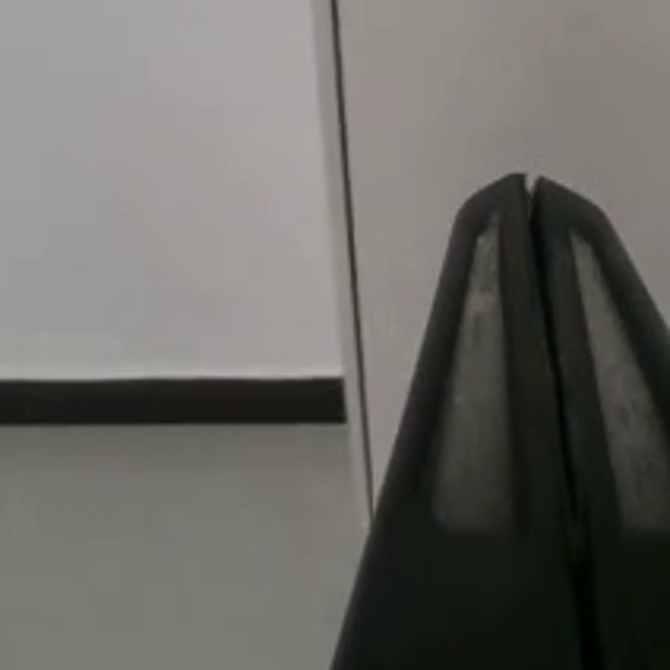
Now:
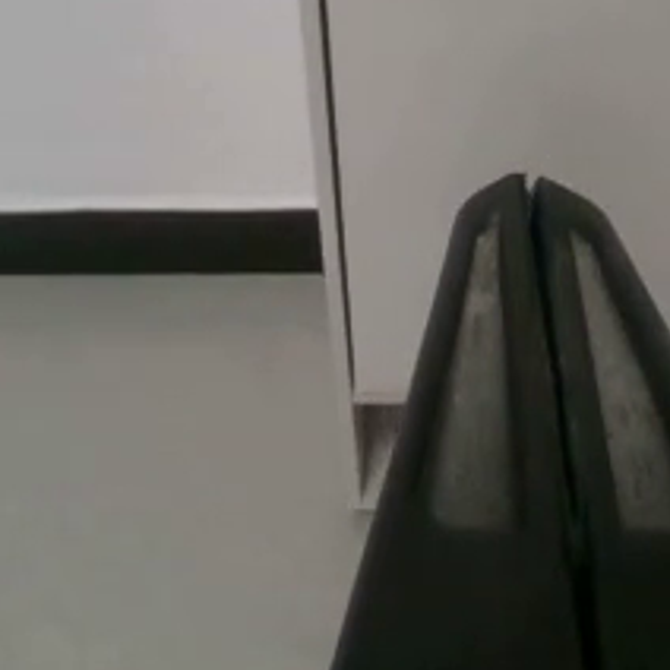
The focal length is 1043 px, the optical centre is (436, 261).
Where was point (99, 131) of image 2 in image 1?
[160, 320]
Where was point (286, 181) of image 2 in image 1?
[313, 355]
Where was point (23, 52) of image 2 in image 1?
[100, 265]
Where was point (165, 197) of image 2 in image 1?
[214, 368]
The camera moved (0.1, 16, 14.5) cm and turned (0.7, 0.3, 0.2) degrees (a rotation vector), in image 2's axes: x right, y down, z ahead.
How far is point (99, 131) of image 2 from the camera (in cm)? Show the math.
In image 1: (160, 320)
Lens distortion: small
Corrected for the turn = (160, 320) rotated by (-0.7, -0.3, -0.2) degrees = (154, 334)
Parallax in y = 334 − 131 = 203 px
Pixels from centre = 334 − 261 = 73 px
Depth = (focal length × move down − pixels from centre × move ahead) / parallax = (1043 × 16 − 73 × 14.5) / 203 = (16688 − 1058.5) / 203 = 15629.5 / 203 = 77.0 cm
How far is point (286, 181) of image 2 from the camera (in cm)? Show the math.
In image 1: (313, 355)
Lens distortion: small
Corrected for the turn = (313, 355) rotated by (-0.7, -0.3, -0.2) degrees = (308, 368)
Parallax in y = 368 − 181 = 187 px
Pixels from centre = 368 − 261 = 107 px
Depth = (focal length × move down − pixels from centre × move ahead) / parallax = (1043 × 16 − 107 × 14.5) / 187 = (16688 − 1551.5) / 187 = 15136.5 / 187 = 80.9 cm
